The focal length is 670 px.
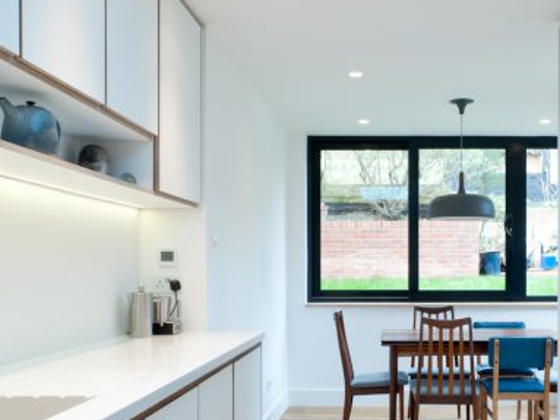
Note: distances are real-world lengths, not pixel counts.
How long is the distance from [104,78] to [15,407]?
1.12 m

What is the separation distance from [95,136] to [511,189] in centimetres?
433

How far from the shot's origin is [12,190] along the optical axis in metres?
2.40

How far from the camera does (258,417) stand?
320cm

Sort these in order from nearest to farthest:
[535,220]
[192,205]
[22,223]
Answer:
[22,223] → [192,205] → [535,220]

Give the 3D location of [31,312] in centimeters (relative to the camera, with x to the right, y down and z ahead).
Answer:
(-84, 37, 247)

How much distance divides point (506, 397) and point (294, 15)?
2789 millimetres

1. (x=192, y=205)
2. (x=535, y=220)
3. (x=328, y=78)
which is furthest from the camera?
(x=535, y=220)

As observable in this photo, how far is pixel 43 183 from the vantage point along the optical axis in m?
2.51

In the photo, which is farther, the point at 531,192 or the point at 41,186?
the point at 531,192

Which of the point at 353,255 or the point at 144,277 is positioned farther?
the point at 353,255

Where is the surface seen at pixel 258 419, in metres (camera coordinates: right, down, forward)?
(-0.09, 1.01, 3.20)

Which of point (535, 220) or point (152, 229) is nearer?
point (152, 229)

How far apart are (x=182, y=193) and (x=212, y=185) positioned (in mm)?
494

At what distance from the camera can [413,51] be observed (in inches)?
154

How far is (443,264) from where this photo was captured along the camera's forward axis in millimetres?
6119

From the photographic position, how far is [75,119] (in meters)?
2.55

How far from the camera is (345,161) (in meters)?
6.37

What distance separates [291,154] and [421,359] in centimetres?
261

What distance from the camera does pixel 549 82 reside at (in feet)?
14.4

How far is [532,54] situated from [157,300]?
99.3 inches

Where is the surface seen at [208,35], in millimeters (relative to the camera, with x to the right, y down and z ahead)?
(-345, -899, 3716)

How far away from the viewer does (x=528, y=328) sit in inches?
218
